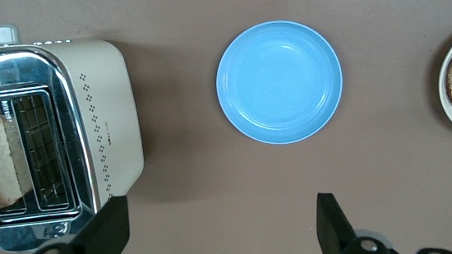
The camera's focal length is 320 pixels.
Input: Of the left or right border of the picture, which does the toaster sit away from?
Output: right
Input: If I nudge the toaster horizontally to increase its separation from the gripper, does it move left or right?
Output: left
